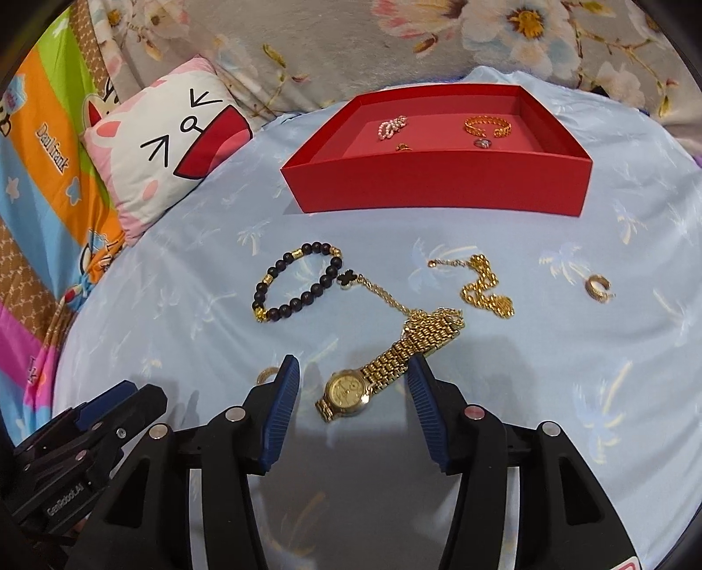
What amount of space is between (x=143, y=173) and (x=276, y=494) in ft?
1.804

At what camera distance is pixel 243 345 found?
0.164m

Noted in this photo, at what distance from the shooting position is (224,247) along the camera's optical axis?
24.9 centimetres

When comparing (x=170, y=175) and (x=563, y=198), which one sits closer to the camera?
(x=563, y=198)

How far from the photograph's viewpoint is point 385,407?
0.385ft

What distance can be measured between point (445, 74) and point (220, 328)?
1.767ft

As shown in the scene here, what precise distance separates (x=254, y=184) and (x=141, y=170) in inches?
11.01

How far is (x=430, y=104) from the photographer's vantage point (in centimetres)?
30.4

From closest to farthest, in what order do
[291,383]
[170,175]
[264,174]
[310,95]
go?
[291,383]
[264,174]
[170,175]
[310,95]

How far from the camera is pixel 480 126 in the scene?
26.0cm

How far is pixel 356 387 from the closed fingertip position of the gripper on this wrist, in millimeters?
10

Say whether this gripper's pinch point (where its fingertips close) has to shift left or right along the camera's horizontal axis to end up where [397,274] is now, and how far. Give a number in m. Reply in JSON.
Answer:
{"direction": "right", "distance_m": 0.026}

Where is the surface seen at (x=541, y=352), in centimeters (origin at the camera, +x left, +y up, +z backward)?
(-9.2, -2.8, -10.7)

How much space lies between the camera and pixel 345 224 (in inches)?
8.29

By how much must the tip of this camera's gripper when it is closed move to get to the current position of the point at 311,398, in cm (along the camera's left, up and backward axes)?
(2.2, -1.6, -0.1)

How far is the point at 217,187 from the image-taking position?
1.265 ft

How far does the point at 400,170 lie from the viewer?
175 mm

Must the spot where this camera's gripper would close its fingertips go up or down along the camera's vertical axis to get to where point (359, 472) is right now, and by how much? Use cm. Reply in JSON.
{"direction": "down", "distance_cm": 4.1}

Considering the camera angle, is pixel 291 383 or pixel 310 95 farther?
pixel 310 95

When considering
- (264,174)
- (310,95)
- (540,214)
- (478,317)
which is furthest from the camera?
(310,95)

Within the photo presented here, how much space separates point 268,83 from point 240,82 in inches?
3.21

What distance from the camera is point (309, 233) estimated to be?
0.217 m

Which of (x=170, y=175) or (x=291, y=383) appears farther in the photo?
(x=170, y=175)

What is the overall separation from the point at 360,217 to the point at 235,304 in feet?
0.389

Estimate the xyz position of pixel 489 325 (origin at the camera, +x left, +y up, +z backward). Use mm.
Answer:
(-70, -16, -125)

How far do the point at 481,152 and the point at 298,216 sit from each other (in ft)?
0.542

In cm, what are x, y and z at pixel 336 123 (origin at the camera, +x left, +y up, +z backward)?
(2.0, 20.5, -27.9)
